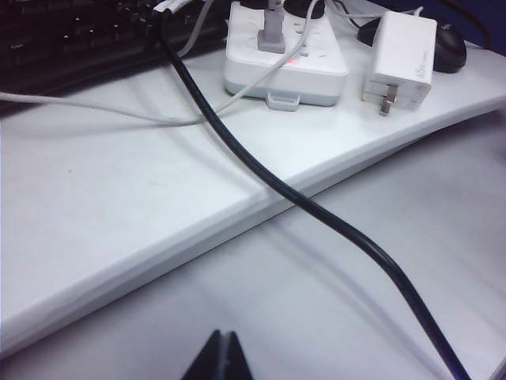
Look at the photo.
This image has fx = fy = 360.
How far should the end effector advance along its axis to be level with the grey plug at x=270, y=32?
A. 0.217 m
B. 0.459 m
A
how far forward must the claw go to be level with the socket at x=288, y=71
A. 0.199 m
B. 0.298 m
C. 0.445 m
A
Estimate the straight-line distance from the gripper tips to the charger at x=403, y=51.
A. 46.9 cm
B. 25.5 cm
B
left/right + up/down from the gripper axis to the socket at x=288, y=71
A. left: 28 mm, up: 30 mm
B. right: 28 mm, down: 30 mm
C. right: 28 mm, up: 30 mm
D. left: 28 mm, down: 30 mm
C
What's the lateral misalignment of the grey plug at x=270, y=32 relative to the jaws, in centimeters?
right: 1.5 cm
